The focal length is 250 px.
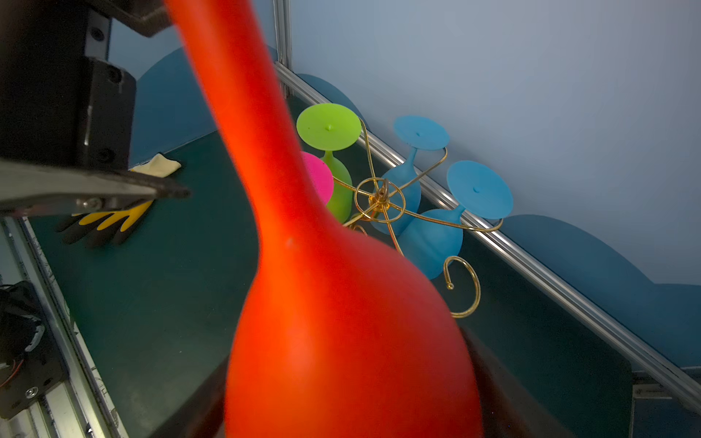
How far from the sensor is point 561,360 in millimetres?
516

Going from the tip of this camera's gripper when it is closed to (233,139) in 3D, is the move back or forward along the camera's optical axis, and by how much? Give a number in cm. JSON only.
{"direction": "back", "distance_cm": 4.3}

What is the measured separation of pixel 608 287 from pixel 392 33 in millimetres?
670

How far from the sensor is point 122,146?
0.457ft

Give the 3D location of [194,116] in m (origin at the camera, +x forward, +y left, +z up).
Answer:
(0.725, 0.465, 0.243)

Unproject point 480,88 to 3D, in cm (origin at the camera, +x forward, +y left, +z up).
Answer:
(47.6, -24.9, 21.1)

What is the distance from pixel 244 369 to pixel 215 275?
0.526 metres

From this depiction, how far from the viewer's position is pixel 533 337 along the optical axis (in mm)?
534

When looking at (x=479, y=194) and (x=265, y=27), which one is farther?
(x=265, y=27)

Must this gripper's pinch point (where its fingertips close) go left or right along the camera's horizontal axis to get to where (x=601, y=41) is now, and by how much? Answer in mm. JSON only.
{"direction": "right", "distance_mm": 343}

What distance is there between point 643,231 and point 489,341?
0.316m

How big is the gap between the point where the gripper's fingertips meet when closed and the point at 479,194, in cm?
23.6

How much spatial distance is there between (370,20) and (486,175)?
47.2cm

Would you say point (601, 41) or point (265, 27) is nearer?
point (601, 41)

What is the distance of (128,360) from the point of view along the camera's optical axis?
1.374 ft

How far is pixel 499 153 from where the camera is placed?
510 millimetres

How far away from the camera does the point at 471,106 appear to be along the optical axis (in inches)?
19.88

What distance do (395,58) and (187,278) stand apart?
0.636m

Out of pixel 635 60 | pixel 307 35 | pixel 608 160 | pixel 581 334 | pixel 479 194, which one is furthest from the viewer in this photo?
pixel 307 35

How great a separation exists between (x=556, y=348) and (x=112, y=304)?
0.898m

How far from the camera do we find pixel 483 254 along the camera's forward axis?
0.632 meters

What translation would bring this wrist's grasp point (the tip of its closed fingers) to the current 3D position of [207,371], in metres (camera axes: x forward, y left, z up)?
(0.329, 0.250, -0.217)

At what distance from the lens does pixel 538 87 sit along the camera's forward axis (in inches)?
16.15

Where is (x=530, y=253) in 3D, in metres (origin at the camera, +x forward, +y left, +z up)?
(0.576, -0.420, -0.105)

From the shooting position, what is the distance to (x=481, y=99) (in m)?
0.483

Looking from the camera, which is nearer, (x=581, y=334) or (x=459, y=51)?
(x=459, y=51)

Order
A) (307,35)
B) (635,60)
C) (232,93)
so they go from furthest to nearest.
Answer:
(307,35) → (635,60) → (232,93)
